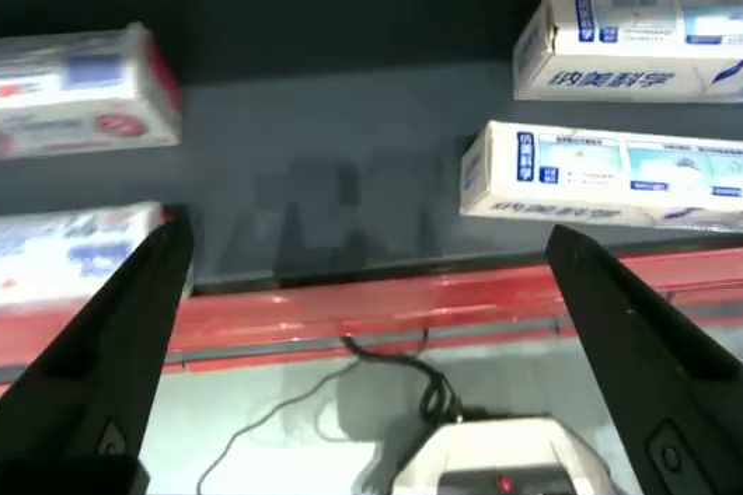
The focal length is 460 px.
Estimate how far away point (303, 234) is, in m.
0.288
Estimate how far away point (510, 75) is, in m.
0.307
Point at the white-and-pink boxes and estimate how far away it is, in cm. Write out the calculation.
Location: (24, 91)
Edges: (28, 37), (37, 154)
Size in the image = √((37 − 28)² + (154 − 37)²) = 117 px
Real size ≈ 6.8 cm
Distance = focal length × real size ÷ size in the image = 460 × 6.8 ÷ 117 = 26.7 cm
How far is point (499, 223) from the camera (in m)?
0.287
